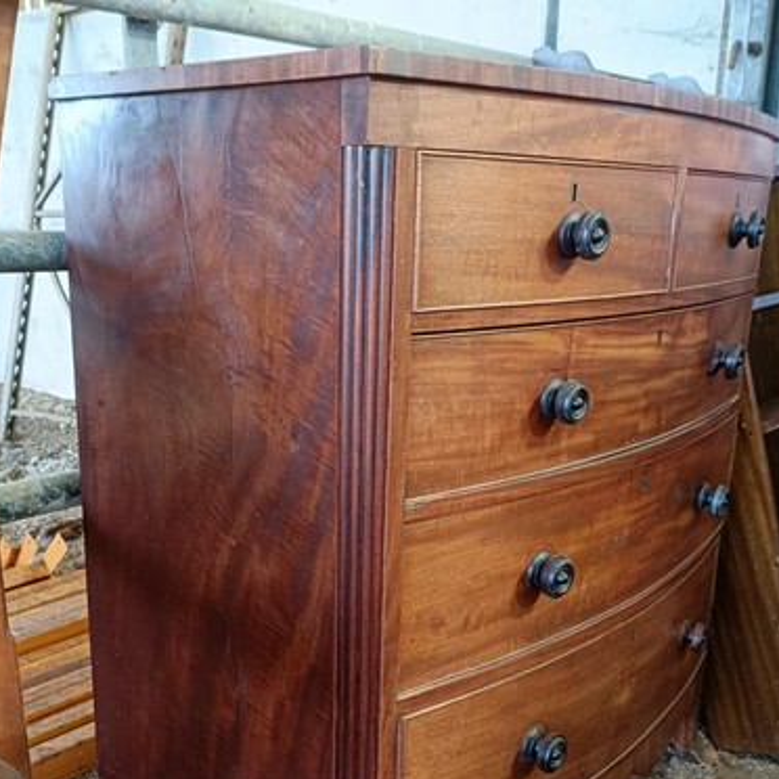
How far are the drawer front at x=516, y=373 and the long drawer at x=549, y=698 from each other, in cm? roughly 51.5 centimetres
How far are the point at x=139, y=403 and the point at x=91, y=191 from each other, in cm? roughly 30.5 centimetres
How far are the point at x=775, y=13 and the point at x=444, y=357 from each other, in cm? roughly 189.5 centimetres
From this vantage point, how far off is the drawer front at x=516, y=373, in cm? roughly 210.3 centimetres
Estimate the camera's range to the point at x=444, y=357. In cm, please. roughly 202.2 centimetres
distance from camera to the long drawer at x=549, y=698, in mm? roughly 2319 millimetres
